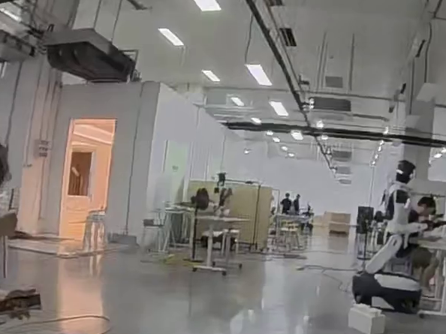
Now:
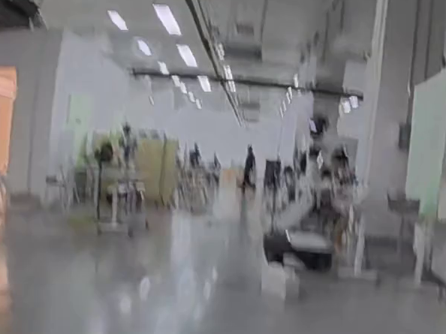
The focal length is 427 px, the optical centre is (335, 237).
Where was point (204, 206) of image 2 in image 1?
[297, 251]
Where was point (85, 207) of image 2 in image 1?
[180, 248]
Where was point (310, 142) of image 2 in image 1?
[397, 186]
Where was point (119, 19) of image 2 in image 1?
[212, 74]
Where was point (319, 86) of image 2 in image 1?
[408, 134]
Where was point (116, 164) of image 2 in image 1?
[212, 210]
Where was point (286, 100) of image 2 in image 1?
[377, 150]
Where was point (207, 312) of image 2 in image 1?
out of view
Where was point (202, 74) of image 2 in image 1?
[294, 126]
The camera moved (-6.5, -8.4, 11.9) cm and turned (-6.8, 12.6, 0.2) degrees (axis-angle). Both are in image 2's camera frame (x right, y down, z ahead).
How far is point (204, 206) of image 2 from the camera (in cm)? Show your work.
In image 1: (297, 251)
Lens distortion: small
Without the rotation = (297, 251) rotated by (6.8, -12.6, -0.2) degrees = (198, 200)
Disparity in x = 198 - 204 = -6 px, too small to triangulate
Depth ~ 652.0 cm
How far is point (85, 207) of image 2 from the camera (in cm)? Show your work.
In image 1: (180, 248)
Lens distortion: too large to triangulate
Depth ~ 574.4 cm
